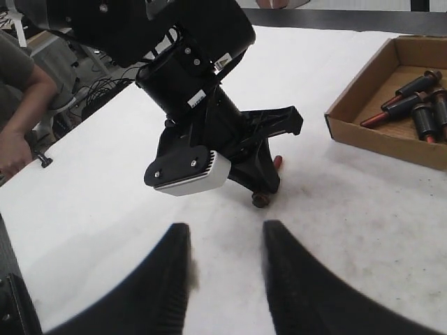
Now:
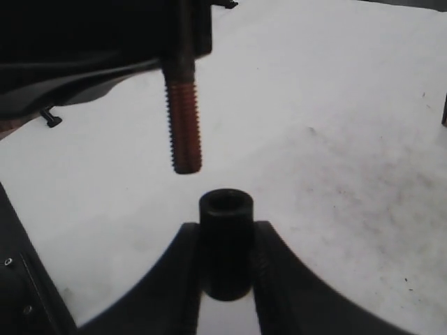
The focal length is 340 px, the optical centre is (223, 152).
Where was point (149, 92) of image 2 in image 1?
[120, 129]
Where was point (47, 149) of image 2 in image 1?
[39, 186]
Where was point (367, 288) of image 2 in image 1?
[248, 284]
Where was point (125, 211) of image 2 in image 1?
[87, 235]
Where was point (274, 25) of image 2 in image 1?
hidden
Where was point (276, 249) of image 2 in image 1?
on the gripper
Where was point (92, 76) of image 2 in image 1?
moved
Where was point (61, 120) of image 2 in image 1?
[51, 161]
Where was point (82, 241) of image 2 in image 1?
[53, 262]
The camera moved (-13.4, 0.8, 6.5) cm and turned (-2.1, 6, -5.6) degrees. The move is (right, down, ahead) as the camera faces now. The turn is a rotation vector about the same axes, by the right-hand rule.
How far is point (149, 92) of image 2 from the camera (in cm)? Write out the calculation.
Match in image 1: (120, 129)
Lens distortion: small
Without the rotation = (120, 129) rotated by (2.1, -6, 5.6) degrees = (83, 103)
Shift in x = 83 - 149 = -66 px
Pixels from centre = 83 - 223 = -140 px
Depth = (focal length · move right - pixels from centre · move ahead) / shift = (340 · (-13.4) - (-140) · 6.5) / (-66) = (-4556 - (-910)) / (-66) = -3646 / (-66) = 55.2 cm
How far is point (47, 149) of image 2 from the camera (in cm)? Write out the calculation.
Match in image 1: (39, 186)
Lens distortion: small
Without the rotation = (39, 186) rotated by (2.1, -6, 5.6) degrees = (-12, 154)
Shift in x = -12 - 47 = -59 px
Pixels from centre = -12 - 223 = -235 px
Depth = (focal length · move right - pixels from centre · move ahead) / shift = (340 · (-13.4) - (-235) · 6.5) / (-59) = (-4556 - (-1527.5)) / (-59) = -3028.5 / (-59) = 51.3 cm
